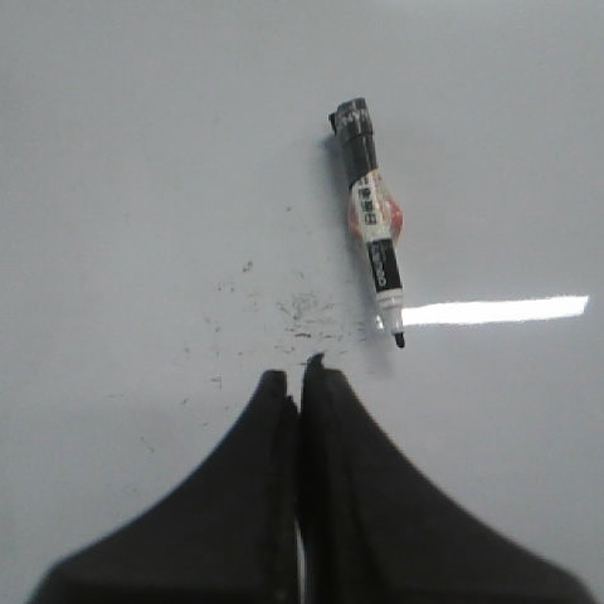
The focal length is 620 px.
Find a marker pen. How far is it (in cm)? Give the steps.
Location: (375, 217)
Edges: (339, 106), (402, 303)
Span in pixels = sqrt((402 - 339)^2 + (303 - 106)^2) = 207 px
Physical span: about 11.2 cm
Depth = focal length * physical span / span in pixels = 620 * 11.2 / 207 = 33.5 cm
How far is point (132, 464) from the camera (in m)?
0.342
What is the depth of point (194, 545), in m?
0.062
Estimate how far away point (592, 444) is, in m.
0.330
